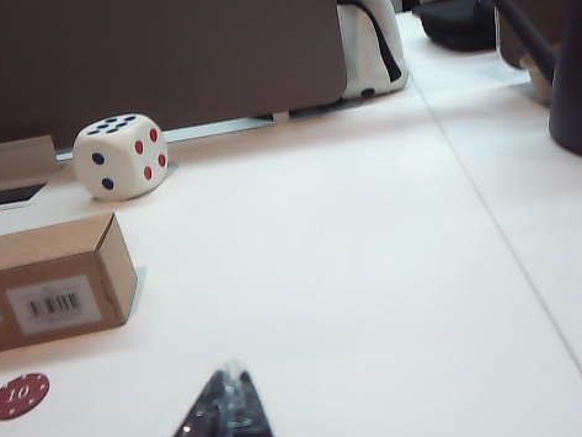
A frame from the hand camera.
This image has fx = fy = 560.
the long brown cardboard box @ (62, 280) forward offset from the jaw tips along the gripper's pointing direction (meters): 0.235
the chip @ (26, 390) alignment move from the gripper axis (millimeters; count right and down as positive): -167, 250
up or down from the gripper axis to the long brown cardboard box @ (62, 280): down
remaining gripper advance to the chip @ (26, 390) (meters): 0.173
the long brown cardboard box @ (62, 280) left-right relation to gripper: left
